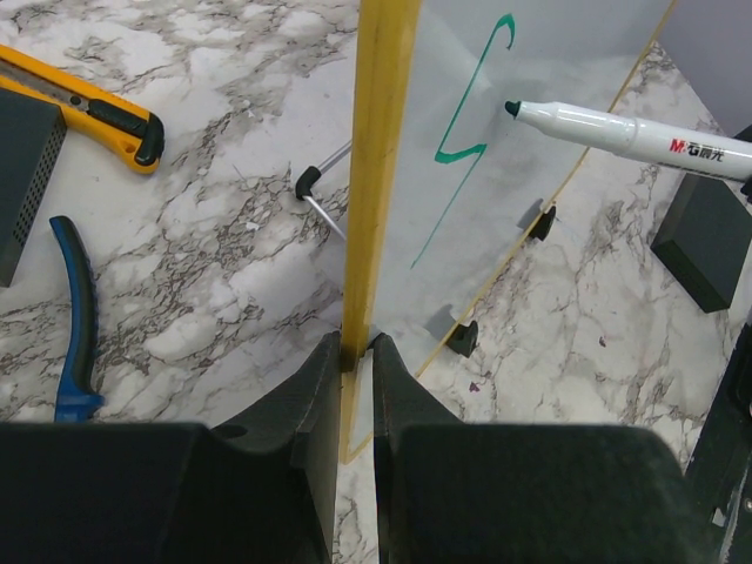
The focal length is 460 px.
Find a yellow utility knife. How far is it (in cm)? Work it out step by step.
Position in the image: (126, 128)
Opposite edges: (67, 124), (92, 84)
Span in pixels = √((92 − 67)² + (124 − 84)²) = 47 px
True span ≈ 2.8 cm
Depth = focal length × true span / span in pixels = 460 × 2.8 / 47 = 27.4 cm
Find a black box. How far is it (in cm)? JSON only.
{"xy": [32, 123], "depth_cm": 24.5}
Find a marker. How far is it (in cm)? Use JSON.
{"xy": [630, 138], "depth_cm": 11.2}
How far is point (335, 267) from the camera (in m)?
0.321
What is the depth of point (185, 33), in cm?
32.3
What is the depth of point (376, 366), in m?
0.117
